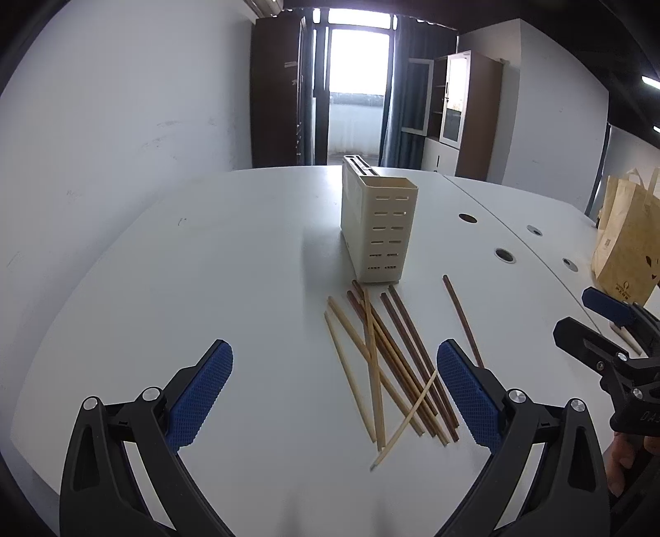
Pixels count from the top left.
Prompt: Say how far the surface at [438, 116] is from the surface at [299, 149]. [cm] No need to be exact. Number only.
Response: 150

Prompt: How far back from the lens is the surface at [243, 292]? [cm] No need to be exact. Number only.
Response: 33

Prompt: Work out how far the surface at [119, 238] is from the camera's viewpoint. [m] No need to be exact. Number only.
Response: 0.45

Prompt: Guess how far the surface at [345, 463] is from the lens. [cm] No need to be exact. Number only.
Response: 17

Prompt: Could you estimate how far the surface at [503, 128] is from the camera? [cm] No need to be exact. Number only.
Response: 154

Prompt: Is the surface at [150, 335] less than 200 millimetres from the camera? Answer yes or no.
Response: no

